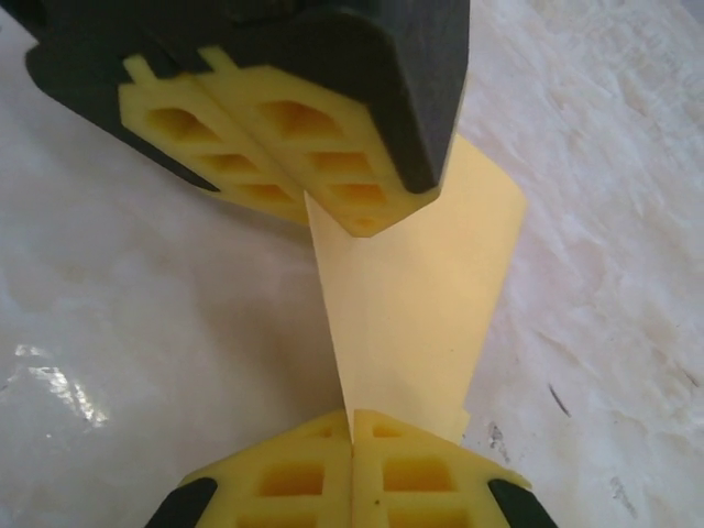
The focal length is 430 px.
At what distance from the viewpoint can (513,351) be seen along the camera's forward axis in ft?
0.48

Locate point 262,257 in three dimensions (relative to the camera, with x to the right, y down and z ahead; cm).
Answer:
(-2.4, -0.3, 11.7)

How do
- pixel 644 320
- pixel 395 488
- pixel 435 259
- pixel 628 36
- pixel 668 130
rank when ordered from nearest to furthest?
pixel 395 488 → pixel 435 259 → pixel 644 320 → pixel 668 130 → pixel 628 36

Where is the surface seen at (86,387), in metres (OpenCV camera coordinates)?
(-0.055, 0.025, 0.088)

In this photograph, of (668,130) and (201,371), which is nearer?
(201,371)

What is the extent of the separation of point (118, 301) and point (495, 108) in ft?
0.58

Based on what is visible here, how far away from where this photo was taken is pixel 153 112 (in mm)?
69

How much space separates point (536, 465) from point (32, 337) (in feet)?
0.46

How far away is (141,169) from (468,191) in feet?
0.37

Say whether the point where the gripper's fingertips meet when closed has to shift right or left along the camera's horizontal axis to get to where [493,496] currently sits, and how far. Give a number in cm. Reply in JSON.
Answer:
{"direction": "right", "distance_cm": 1.9}

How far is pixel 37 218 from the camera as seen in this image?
96mm

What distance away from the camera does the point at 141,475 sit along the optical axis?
0.285 ft

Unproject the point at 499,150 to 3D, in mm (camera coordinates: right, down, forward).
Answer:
(65, -52, 189)

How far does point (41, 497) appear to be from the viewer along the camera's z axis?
0.258ft

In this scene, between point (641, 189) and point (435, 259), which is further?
point (641, 189)

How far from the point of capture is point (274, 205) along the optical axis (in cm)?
9.3

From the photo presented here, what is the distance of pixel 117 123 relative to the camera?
0.234 ft

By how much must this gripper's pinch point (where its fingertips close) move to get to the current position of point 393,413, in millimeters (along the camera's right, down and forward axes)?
(10, 3, 22)

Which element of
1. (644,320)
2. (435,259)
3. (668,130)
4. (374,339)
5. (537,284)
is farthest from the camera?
(668,130)

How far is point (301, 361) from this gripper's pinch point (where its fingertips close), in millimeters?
26

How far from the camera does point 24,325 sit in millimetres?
87

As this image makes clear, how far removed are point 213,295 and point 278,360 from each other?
0.90 inches

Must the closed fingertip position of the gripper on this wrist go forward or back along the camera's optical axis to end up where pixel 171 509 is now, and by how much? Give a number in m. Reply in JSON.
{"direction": "back", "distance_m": 0.037}

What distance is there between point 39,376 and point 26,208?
3.8 cm

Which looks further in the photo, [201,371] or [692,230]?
[692,230]

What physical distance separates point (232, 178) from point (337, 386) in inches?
2.36

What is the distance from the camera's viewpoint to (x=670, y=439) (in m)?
0.17
